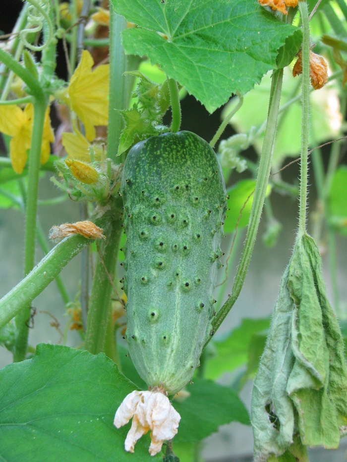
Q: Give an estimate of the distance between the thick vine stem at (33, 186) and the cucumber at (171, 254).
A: 9.1 cm
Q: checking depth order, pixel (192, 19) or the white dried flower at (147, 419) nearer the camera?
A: The white dried flower at (147, 419)
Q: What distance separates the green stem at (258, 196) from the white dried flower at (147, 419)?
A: 9.5 cm
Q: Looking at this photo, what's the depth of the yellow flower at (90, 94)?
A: 36.3 cm
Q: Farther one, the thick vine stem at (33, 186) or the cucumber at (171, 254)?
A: The thick vine stem
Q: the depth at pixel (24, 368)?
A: 28.4 cm
